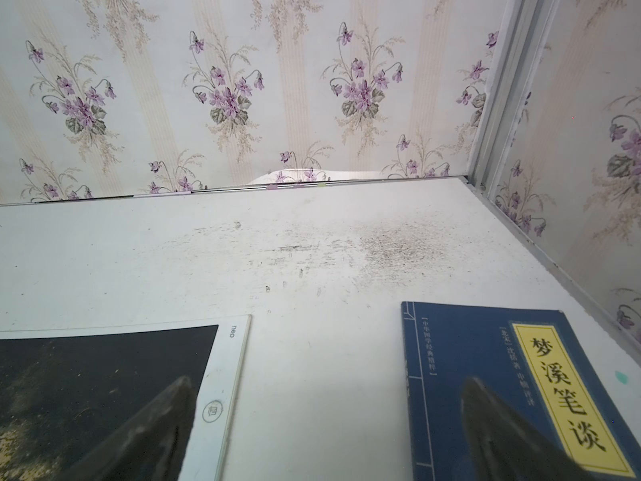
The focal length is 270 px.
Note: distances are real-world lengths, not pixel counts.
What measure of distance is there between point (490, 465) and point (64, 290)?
1.288 ft

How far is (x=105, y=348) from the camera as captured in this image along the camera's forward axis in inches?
9.27

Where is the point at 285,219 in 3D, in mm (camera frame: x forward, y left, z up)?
(387, 50, 28)

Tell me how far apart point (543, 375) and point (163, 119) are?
23.40 inches

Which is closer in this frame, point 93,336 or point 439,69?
point 93,336

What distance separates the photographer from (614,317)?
0.953 feet

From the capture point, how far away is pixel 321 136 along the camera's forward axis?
50.7 cm

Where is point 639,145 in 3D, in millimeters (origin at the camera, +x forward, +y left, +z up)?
(264, -315, 88)

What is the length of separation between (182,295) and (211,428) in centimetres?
13.6

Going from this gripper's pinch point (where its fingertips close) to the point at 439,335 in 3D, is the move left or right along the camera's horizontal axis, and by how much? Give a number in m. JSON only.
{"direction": "right", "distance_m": 0.097}

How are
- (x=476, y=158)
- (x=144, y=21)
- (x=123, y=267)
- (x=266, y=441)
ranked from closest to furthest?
1. (x=266, y=441)
2. (x=123, y=267)
3. (x=144, y=21)
4. (x=476, y=158)

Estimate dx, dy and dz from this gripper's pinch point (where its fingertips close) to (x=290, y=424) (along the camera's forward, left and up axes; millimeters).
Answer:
(90, 21, -67)

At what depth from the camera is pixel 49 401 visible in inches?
7.99

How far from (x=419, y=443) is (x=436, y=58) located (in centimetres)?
49.9

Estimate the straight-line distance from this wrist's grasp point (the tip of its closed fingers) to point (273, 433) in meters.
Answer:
0.116

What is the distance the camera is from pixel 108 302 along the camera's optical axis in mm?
277

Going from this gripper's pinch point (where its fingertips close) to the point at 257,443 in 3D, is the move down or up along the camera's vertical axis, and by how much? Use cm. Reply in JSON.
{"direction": "down", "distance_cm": 7.4}

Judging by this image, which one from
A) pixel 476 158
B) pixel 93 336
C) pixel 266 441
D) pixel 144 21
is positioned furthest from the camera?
pixel 476 158

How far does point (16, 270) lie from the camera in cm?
32.4

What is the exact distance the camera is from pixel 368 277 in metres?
0.289

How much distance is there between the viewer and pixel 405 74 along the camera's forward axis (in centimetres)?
45.5

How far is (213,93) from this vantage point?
45.8cm

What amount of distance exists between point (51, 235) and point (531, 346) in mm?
579

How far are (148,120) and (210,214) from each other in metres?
0.223

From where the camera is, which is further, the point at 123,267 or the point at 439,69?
the point at 439,69

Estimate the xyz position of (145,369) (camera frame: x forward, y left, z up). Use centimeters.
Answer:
(21.8, 14.1, -9.7)

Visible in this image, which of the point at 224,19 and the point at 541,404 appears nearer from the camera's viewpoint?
the point at 541,404
